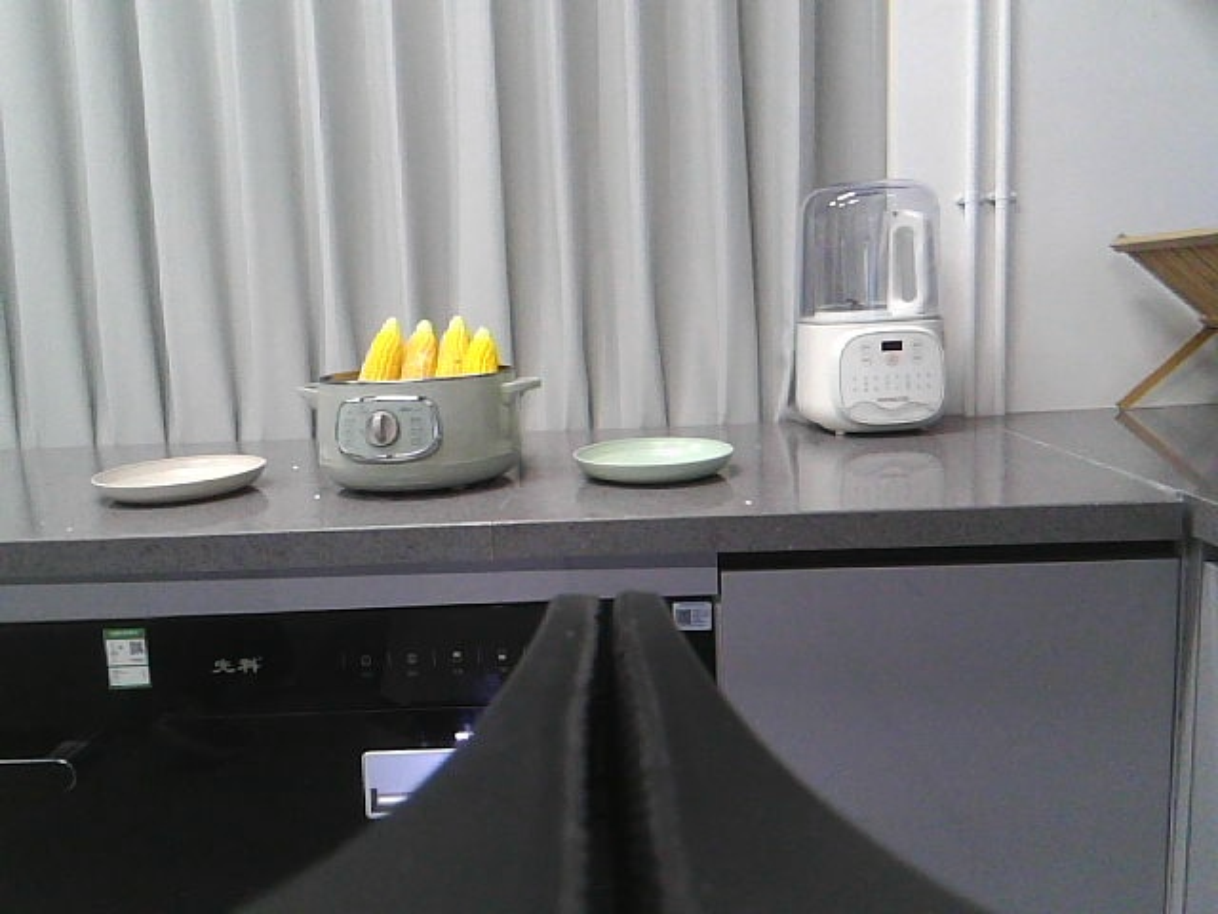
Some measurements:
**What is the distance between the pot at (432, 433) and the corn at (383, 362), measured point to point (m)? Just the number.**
0.19

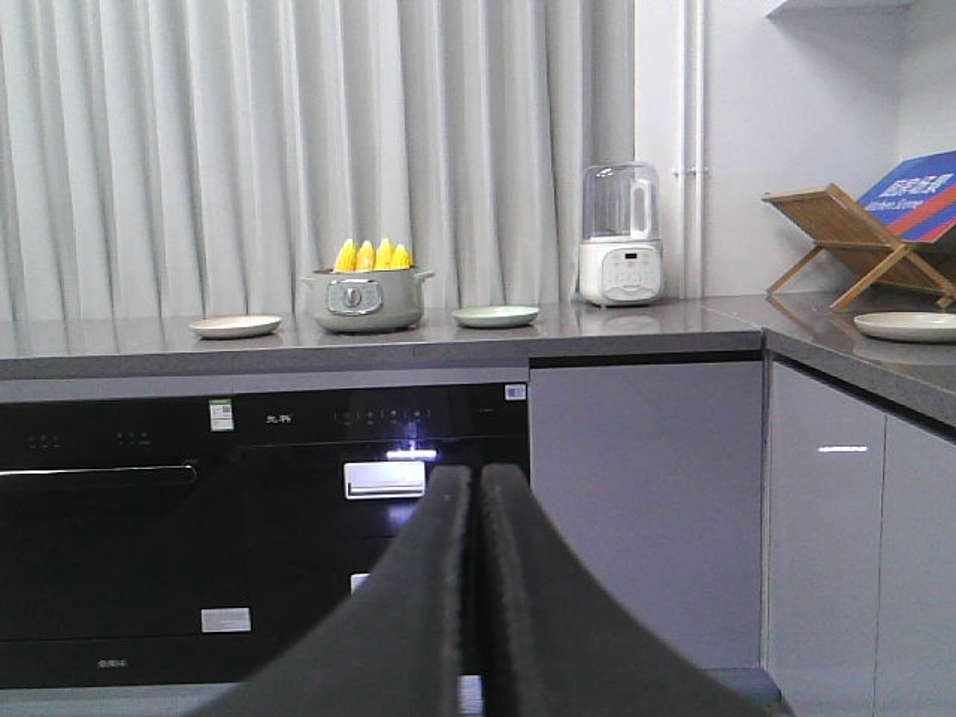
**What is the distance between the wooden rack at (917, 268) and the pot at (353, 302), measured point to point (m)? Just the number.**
1.13

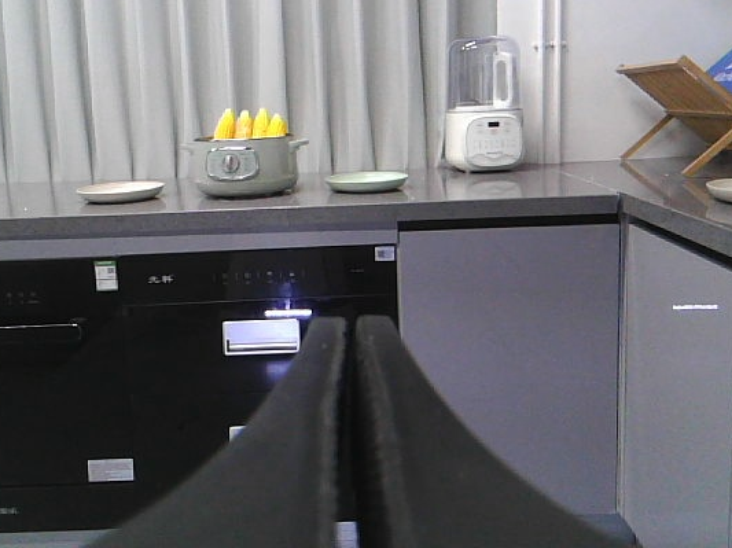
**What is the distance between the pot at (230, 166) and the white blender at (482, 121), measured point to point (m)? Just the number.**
0.69

